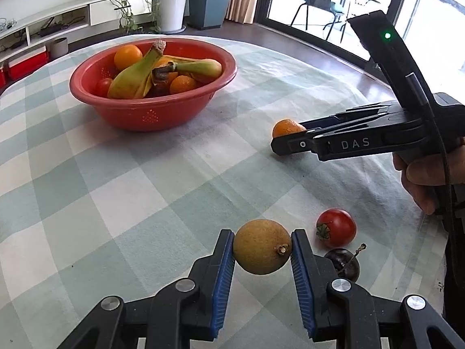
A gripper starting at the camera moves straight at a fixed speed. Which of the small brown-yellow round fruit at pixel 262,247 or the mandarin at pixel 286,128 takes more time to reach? the mandarin
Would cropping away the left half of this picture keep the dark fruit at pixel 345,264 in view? yes
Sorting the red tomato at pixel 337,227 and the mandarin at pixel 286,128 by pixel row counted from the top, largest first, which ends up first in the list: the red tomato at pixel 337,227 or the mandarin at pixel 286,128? the red tomato
